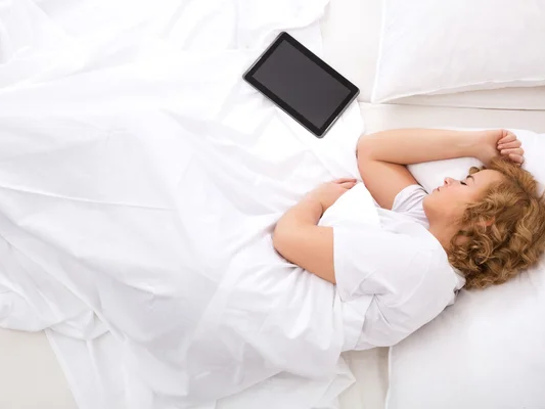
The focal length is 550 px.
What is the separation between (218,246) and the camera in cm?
98

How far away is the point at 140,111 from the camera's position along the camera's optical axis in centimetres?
101

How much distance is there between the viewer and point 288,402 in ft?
3.36

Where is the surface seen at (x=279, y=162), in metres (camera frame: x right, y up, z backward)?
(0.01, 0.09, -1.13)

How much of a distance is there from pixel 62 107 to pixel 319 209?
0.52 m

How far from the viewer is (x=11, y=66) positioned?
1.05m

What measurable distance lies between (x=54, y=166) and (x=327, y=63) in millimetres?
644

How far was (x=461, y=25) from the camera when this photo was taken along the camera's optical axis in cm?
114

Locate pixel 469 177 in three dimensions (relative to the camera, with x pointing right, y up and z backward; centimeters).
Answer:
(38, 5, -106)

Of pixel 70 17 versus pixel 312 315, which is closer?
pixel 312 315

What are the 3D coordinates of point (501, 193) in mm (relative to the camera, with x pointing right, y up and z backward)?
(404, 19, -979)

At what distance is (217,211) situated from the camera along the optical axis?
3.33ft

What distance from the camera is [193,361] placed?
99cm

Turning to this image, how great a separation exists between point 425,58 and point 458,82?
9 cm

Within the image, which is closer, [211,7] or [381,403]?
[381,403]

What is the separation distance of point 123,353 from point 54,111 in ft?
1.52

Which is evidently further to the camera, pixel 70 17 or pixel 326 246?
pixel 70 17

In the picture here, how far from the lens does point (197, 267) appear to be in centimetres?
96

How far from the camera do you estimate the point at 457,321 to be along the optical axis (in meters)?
1.01

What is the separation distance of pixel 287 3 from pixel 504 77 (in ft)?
1.67

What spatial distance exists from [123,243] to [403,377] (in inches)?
22.2
